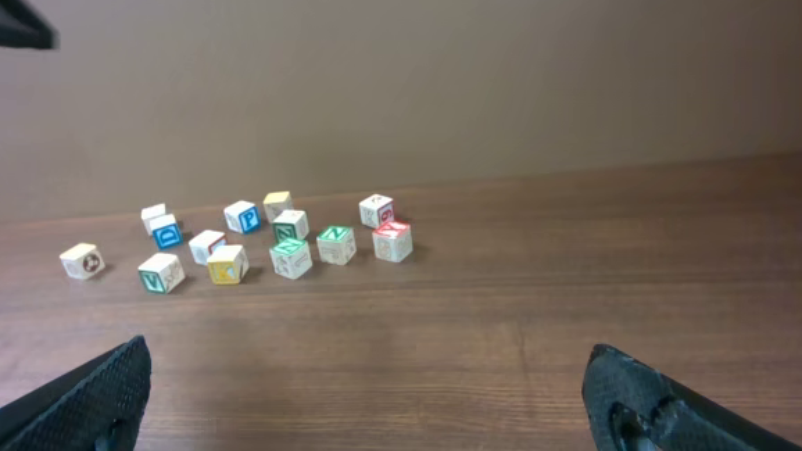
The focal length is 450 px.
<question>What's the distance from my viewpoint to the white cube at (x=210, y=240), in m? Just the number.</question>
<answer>0.504</answer>
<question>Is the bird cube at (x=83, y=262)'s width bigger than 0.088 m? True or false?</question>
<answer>False.</answer>
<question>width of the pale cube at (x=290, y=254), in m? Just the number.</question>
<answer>0.040</answer>
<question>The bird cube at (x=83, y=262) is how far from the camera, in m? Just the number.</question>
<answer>0.520</answer>
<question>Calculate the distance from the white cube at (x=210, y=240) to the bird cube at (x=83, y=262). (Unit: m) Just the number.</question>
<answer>0.157</answer>
